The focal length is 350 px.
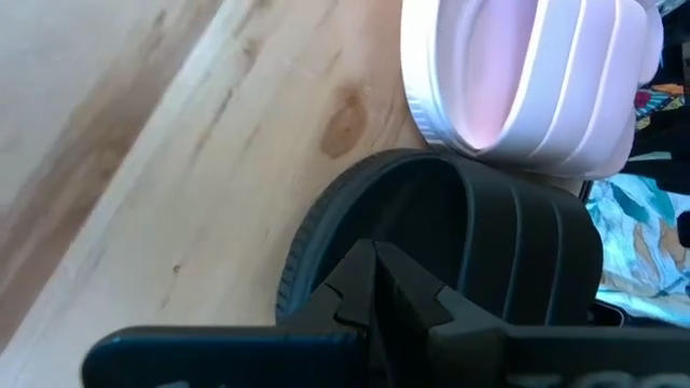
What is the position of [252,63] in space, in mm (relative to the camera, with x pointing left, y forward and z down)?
(33, 122, -47)

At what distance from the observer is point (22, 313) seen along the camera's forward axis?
0.307ft

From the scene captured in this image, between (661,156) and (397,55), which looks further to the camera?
(661,156)

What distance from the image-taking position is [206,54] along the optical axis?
113 millimetres

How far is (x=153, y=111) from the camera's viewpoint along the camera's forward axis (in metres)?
0.106

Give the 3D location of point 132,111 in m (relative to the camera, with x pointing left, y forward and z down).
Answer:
(0.064, 0.103, -0.025)

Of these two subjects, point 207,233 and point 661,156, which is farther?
point 661,156

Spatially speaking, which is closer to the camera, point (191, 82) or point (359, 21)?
point (191, 82)

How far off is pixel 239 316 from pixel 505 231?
10.6cm

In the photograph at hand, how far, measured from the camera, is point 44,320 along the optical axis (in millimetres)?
97

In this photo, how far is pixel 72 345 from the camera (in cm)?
10.1

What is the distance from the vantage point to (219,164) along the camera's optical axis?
12.0 cm

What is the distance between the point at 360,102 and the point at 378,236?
0.194ft

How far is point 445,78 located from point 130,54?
0.399 feet

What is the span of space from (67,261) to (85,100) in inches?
1.79

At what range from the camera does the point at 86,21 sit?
9.4 cm

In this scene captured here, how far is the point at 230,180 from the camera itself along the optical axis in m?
0.123

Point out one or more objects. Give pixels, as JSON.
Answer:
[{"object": "black slide", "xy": [464, 248]}]
